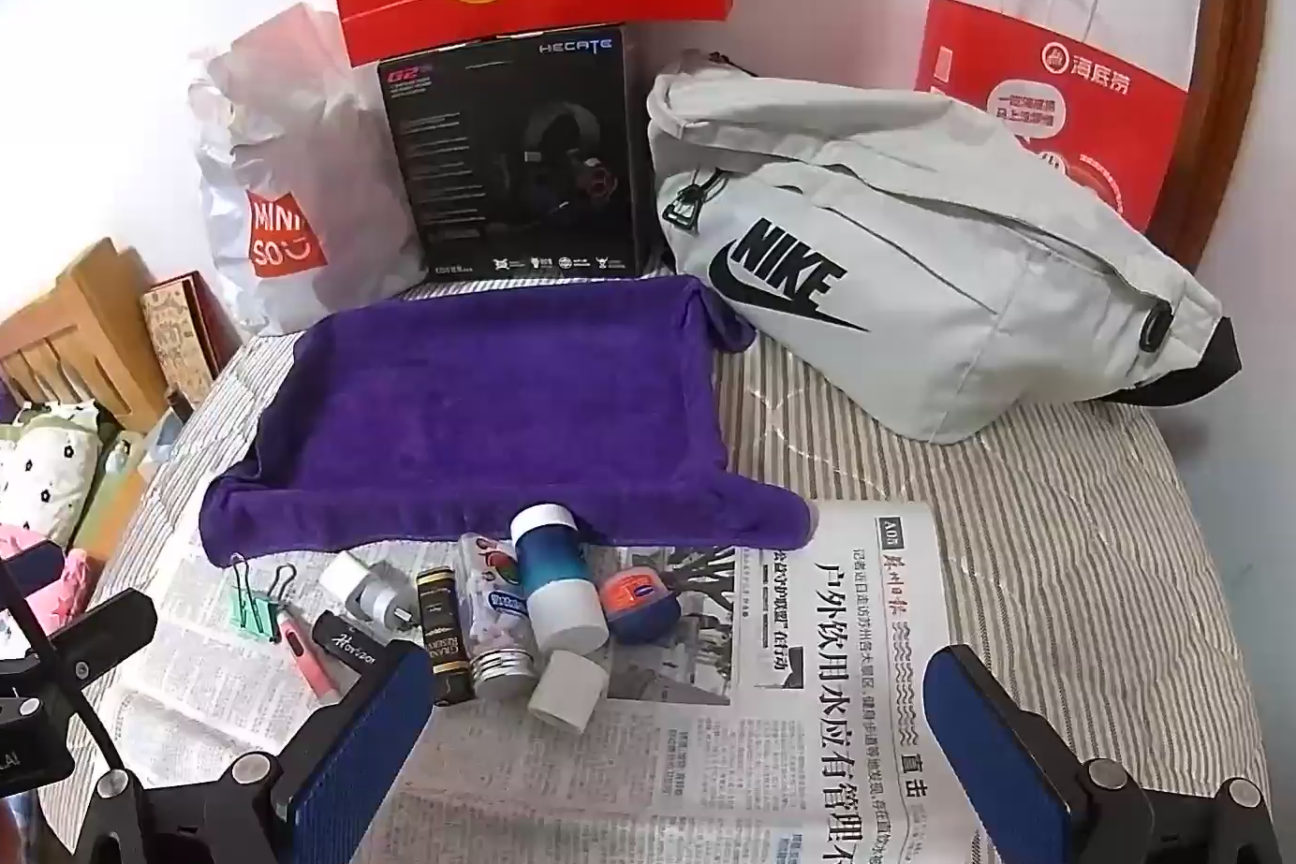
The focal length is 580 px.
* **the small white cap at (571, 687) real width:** 2.7cm
